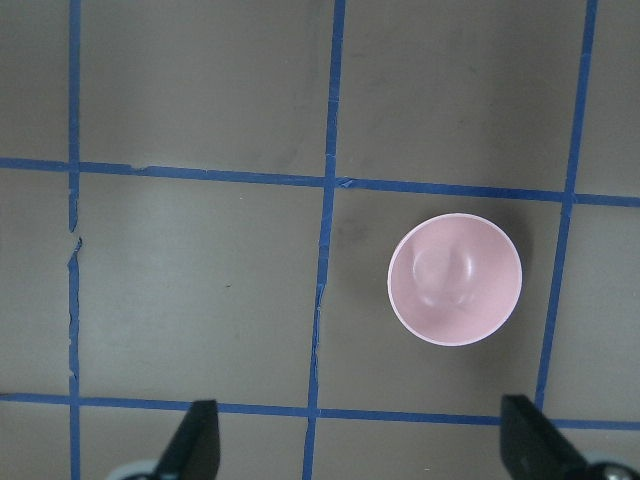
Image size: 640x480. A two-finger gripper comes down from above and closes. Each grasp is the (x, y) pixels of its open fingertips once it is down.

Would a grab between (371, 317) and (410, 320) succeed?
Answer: No

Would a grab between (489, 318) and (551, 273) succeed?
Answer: No

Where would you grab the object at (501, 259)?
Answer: [[450, 264], [513, 218]]

